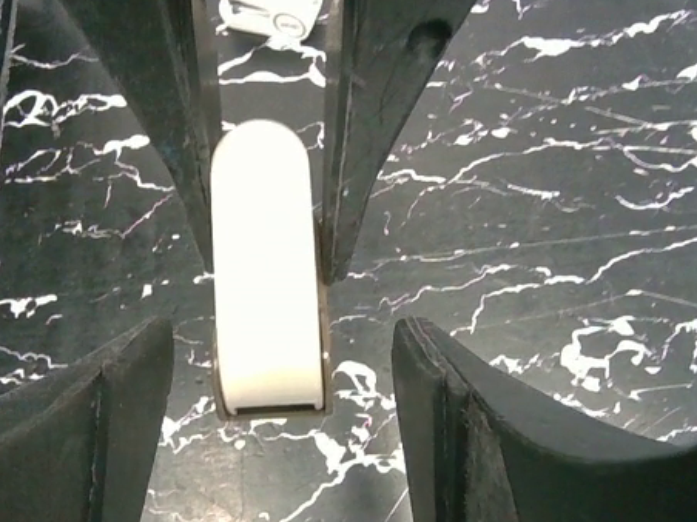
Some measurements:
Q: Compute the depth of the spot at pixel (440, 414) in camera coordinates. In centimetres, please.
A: Roughly 10.9 centimetres from the viewpoint.
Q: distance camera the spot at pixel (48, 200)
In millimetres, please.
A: Around 351 millimetres.
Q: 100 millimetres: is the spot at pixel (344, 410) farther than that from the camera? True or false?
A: true
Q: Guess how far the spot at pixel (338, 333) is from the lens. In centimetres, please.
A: Close to 31.4 centimetres.
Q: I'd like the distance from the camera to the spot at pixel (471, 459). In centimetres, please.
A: Roughly 9.1 centimetres from the viewpoint.
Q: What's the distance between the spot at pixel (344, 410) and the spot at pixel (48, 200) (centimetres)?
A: ~21.4 centimetres
